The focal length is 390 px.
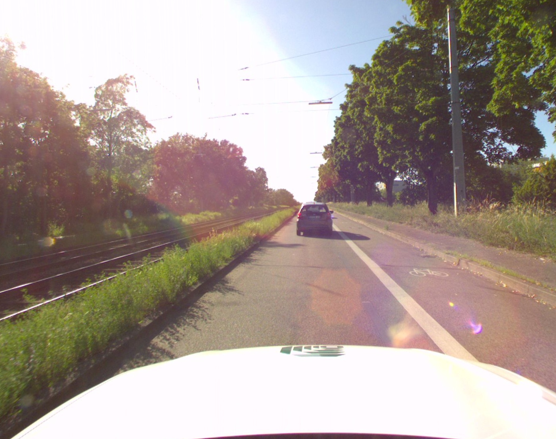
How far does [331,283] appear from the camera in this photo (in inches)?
280

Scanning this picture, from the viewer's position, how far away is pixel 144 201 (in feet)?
190

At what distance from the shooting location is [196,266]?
766 cm

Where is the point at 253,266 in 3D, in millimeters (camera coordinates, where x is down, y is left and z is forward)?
(1082, 528, 9169)

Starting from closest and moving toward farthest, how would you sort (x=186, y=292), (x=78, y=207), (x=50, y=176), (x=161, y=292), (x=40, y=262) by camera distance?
(x=161, y=292) → (x=186, y=292) → (x=40, y=262) → (x=50, y=176) → (x=78, y=207)

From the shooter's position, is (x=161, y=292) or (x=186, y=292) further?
(x=186, y=292)

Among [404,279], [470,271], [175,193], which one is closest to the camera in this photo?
[404,279]

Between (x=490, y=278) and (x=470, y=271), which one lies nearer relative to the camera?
(x=490, y=278)

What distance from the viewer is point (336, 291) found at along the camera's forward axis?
6.39m

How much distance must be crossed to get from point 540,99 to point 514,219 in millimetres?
3303

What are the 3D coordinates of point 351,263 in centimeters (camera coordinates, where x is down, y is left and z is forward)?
(105, -182, 930)

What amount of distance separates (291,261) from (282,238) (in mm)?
6377

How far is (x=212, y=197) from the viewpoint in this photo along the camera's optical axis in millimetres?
65640

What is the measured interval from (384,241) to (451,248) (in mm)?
3781

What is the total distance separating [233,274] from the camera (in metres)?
8.27

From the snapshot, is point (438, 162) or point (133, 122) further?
point (133, 122)

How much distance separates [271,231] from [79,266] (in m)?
9.29

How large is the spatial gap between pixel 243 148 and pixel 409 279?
2747 inches

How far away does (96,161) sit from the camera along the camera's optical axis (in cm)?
3316

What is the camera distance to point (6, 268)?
11811mm

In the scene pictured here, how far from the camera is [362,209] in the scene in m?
39.2

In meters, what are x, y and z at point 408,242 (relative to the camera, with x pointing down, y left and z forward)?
(0.81, -4.87, 13.97)

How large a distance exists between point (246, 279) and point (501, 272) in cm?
491
